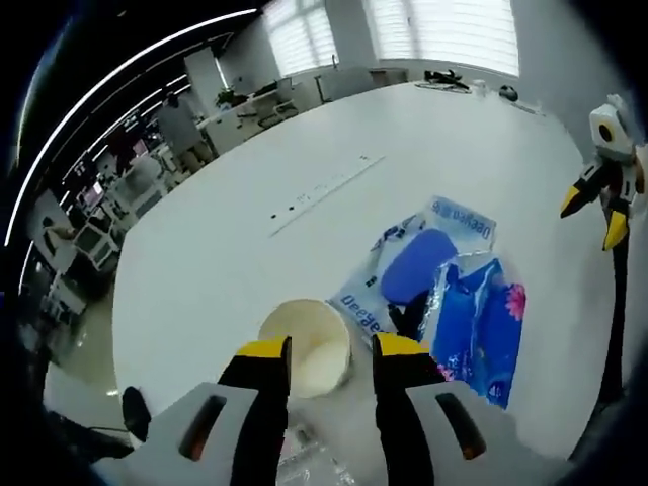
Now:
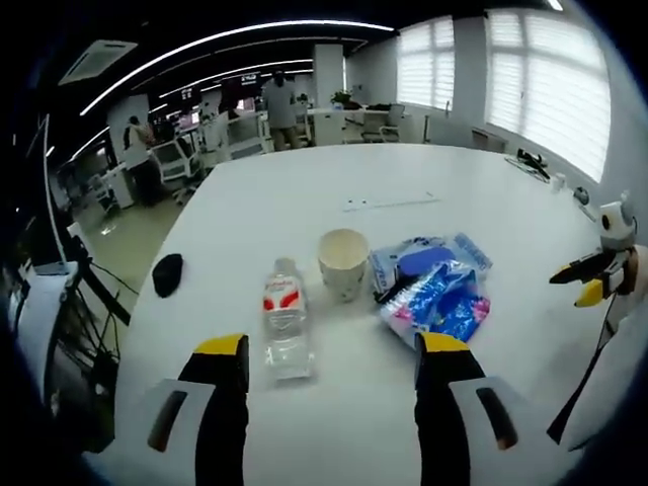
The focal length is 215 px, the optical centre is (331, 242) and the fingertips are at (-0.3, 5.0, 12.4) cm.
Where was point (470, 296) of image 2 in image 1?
[500, 291]
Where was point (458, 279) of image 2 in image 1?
[483, 284]
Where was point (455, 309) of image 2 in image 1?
[490, 321]
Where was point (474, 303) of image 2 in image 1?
[507, 297]
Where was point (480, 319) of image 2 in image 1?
[520, 314]
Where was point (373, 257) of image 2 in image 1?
[348, 302]
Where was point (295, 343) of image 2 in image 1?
[305, 470]
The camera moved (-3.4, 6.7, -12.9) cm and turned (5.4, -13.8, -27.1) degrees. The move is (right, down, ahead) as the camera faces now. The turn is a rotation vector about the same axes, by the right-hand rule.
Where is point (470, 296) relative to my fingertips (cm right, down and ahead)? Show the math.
Match in image 1: (500, 291)
Lens distortion: too large to triangulate
Depth ≈ 24.5 cm
Right of the camera ≈ 19.2 cm
Down from the camera ≈ 7.5 cm
From the fingertips = (right, down, depth) − fingertips = (19.2, 7.5, 24.5) − (-0.3, 5.0, 12.4) = (19.5, 2.5, 12.1) cm
Would the fingertips close on that exact spot? no
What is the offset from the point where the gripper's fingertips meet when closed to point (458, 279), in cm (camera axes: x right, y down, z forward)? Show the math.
Match in image 1: (483, 284)
Lens distortion: too large to triangulate
Depth ≈ 24.7 cm
Right of the camera ≈ 16.9 cm
Down from the camera ≈ 5.0 cm
From the fingertips = (right, down, depth) − fingertips = (16.9, 5.0, 24.7) − (-0.3, 5.0, 12.4) = (17.2, 0.0, 12.3) cm
Would the fingertips close on that exact spot? no
